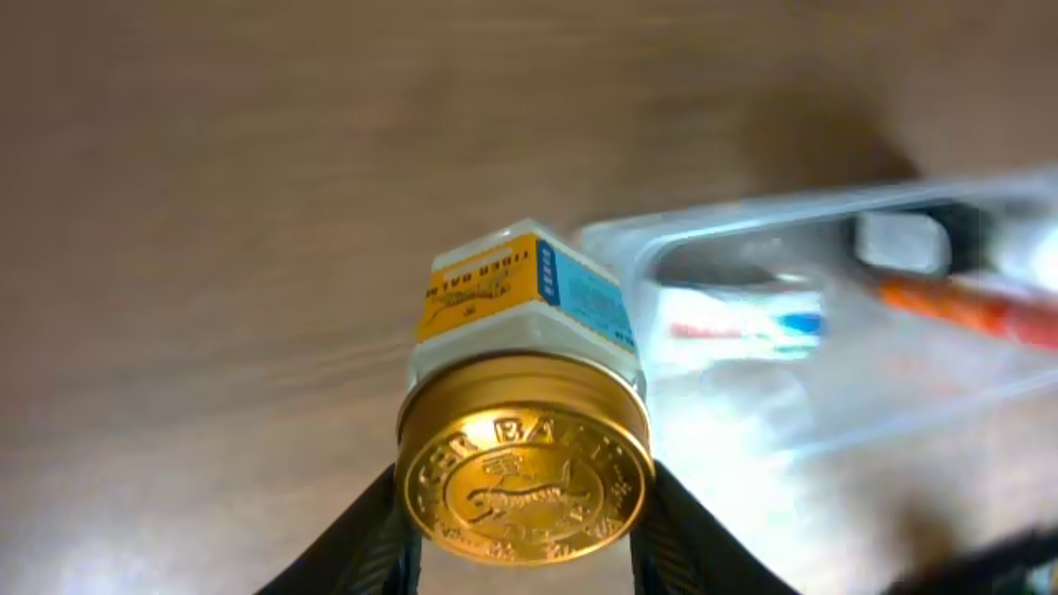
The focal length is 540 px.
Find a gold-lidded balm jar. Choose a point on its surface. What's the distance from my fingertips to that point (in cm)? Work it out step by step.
Where the fingertips would meet: pixel (525, 488), depth: about 9.5 cm
Gold-lidded balm jar: pixel (526, 465), depth: about 8.0 cm
Forward = object depth - fingertip depth = 8.0 - 9.5 = -1.5 cm
Right of the fingertips: about 0.0 cm
Down from the fingertips: about -0.9 cm
Total distance = sqrt(forward^2 + right^2 + down^2) = sqrt((-1.5)^2 + 0.0^2 + (-0.9)^2) = 1.7 cm
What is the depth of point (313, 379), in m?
0.298
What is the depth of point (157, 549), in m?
0.296
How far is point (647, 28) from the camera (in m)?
0.302
